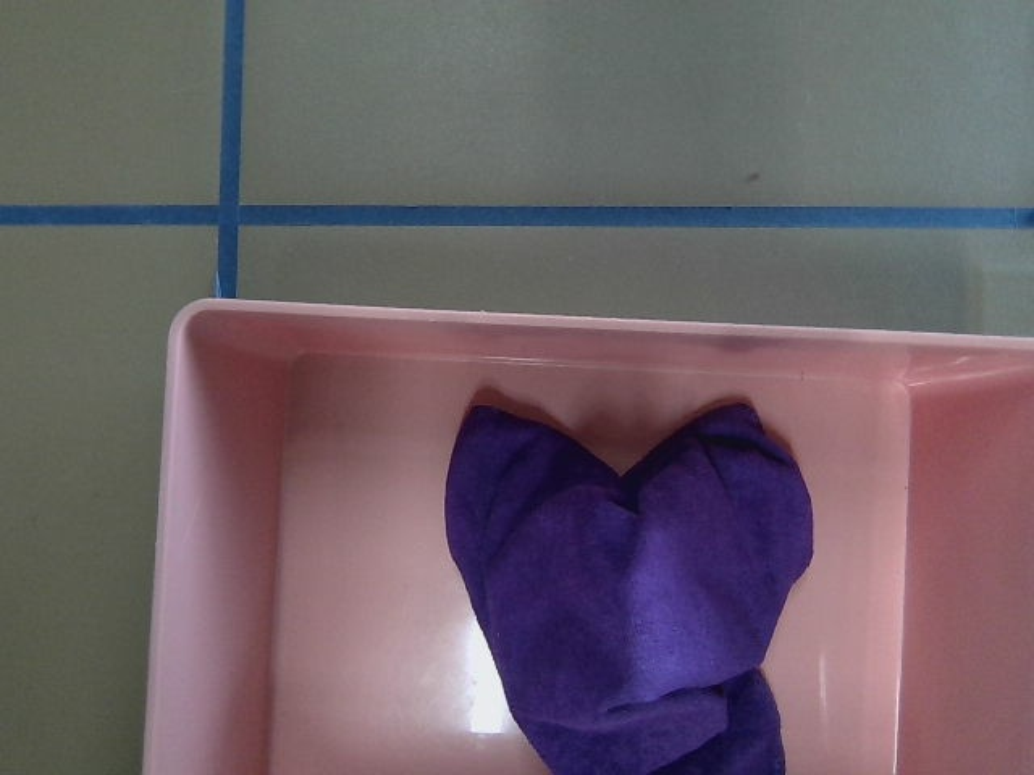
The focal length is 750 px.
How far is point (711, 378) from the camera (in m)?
0.366
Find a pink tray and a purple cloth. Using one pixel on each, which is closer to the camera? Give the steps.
Pink tray: pixel (317, 646), depth ~ 36.5 cm
Purple cloth: pixel (630, 593), depth ~ 27.9 cm
Compare the depths: 27.9 < 36.5
Closer to the camera: purple cloth
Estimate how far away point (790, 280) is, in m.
0.370
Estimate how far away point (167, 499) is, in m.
0.265
